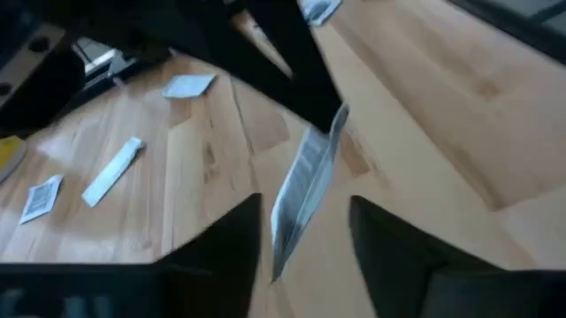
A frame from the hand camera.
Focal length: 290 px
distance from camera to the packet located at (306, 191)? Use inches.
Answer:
3in.
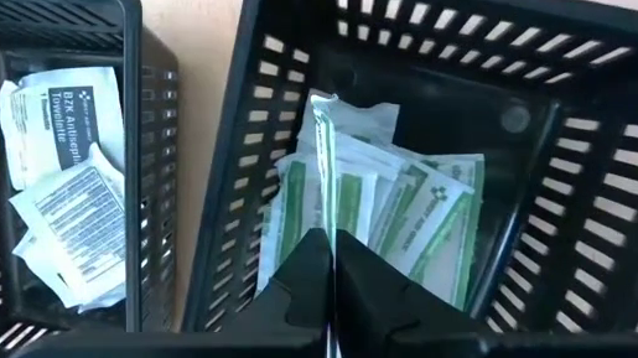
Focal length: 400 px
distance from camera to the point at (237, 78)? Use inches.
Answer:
4in.
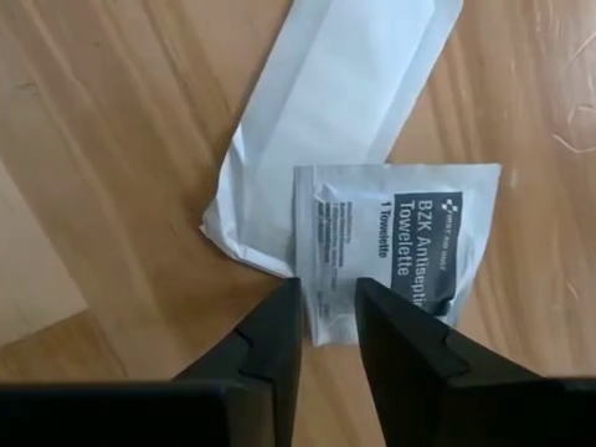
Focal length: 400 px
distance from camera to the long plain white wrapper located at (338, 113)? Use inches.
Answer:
4in.
